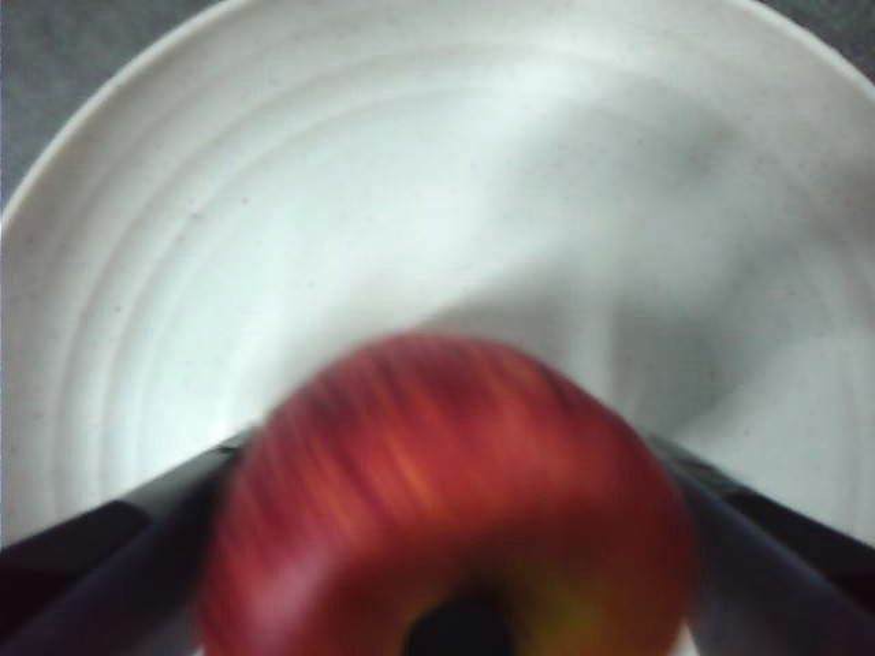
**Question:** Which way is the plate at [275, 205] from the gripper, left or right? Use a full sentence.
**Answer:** To center on the plate at [275, 205], the arm must translate left.

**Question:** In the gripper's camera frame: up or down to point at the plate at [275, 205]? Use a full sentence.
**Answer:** In the wrist camera image, pointing straight at the plate at [275, 205] requires the gripper to move up.

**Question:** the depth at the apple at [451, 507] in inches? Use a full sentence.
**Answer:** Measured from the camera, the apple at [451, 507] is 2.9 in away.

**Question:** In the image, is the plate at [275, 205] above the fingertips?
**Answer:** Yes.

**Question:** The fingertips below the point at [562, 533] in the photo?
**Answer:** No.

